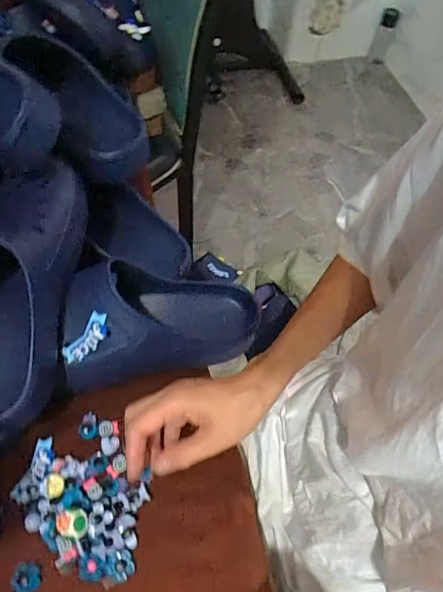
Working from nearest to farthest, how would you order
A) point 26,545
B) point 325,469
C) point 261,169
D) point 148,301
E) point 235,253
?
point 26,545, point 325,469, point 148,301, point 235,253, point 261,169

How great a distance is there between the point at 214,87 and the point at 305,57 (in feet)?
1.459

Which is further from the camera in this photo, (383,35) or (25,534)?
(383,35)

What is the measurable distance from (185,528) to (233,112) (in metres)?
1.702

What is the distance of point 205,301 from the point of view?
0.535 meters

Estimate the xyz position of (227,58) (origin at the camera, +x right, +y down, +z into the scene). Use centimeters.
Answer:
(2.3, -92.8, 183.1)

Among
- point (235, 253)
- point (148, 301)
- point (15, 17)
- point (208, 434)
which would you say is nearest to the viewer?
point (208, 434)

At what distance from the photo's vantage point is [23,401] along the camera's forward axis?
411 millimetres

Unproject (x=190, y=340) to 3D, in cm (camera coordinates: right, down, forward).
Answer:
(-3.7, 5.2, 52.5)

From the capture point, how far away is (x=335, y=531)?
0.417 m

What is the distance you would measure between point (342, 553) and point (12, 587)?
298 mm

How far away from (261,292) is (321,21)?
1.290 metres

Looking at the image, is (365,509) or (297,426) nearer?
(365,509)

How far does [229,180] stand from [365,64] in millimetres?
906

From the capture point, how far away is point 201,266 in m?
1.251

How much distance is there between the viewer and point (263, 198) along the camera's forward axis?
5.273ft

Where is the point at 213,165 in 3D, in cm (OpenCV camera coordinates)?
(-2.9, -47.1, 166.6)

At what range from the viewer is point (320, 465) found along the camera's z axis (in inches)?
18.30

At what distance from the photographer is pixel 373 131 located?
5.970ft

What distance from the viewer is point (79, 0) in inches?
27.88

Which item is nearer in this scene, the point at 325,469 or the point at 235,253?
the point at 325,469

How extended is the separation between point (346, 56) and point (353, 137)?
0.483 meters

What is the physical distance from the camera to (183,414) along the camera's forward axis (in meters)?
0.362
